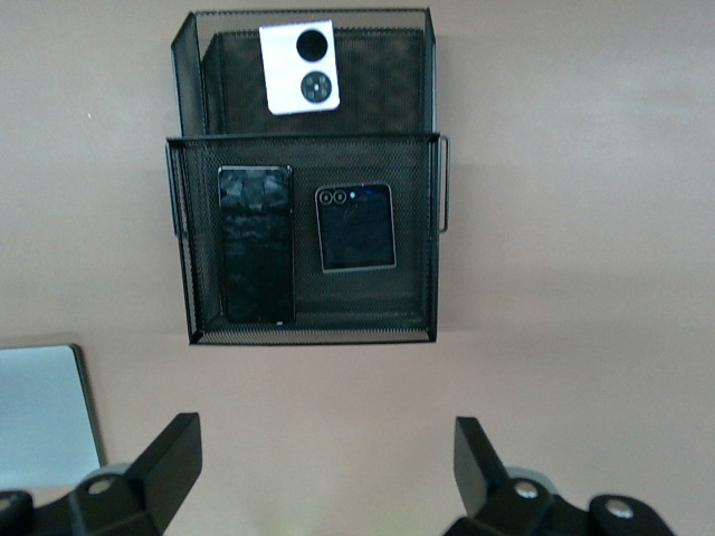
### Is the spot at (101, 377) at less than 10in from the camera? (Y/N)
N

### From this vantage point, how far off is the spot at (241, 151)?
40.7cm

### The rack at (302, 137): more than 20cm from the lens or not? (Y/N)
Y

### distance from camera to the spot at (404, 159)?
41.6cm

